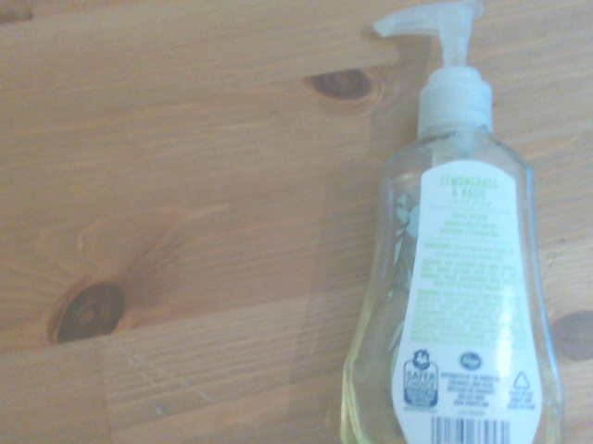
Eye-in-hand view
How far off is the pale printed label at pixel (x=465, y=306) from whoever took this picture? (in metres) 0.176
Let me know the depth of the dark knot at pixel (x=342, y=83). (in metres) 0.242
In the actual world, the dark knot at pixel (x=342, y=83) is how far from the pale printed label at pixel (x=465, y=306)? (in metres) 0.114
Less than 0.3 metres from the camera: is that where pixel (x=477, y=169) is? yes
camera to pixel (x=150, y=47) distance pls
(in metres) 0.241
